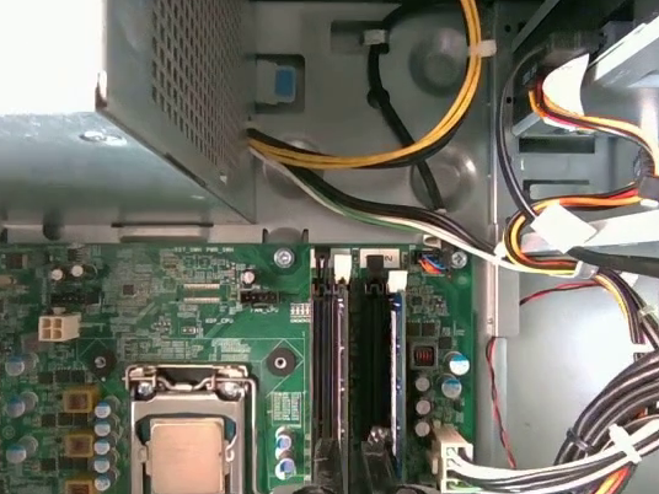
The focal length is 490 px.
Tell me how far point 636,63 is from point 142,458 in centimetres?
21.7

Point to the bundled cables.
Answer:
[619,443]

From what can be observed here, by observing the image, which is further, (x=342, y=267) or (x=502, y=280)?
(x=502, y=280)

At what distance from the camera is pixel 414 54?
21.9 cm

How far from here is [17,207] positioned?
0.527 ft

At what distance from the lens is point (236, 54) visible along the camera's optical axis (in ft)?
0.552

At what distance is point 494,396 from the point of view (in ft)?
0.658

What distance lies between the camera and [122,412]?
0.194m

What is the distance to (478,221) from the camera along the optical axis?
0.704 ft

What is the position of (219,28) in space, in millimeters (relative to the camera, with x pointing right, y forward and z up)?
(-31, 138, 61)

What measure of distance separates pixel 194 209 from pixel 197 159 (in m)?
0.054

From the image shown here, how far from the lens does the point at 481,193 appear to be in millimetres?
216

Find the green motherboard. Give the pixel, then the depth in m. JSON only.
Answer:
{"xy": [213, 307], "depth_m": 0.201}

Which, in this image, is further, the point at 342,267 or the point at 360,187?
the point at 360,187

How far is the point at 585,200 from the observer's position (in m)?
0.154

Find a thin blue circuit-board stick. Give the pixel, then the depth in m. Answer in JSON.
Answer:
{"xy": [396, 352], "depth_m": 0.180}

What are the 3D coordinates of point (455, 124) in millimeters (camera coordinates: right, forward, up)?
(43, 170, 42)
